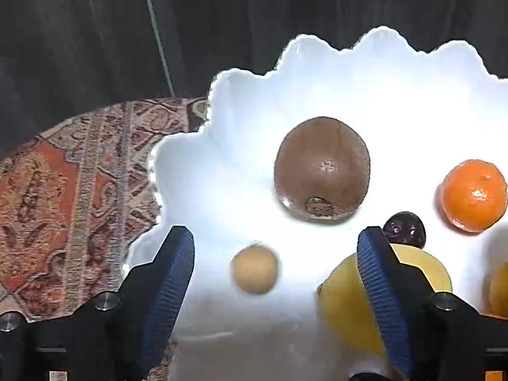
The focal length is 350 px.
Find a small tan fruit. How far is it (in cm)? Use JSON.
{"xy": [254, 268], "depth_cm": 17.6}
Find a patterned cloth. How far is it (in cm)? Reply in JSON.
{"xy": [61, 184], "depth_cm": 23.8}
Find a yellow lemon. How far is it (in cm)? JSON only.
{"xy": [346, 298], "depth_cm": 14.1}
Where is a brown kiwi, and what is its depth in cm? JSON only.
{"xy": [321, 173], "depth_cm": 18.3}
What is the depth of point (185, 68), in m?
0.42
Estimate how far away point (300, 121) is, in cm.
23.4
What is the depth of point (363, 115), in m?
0.25
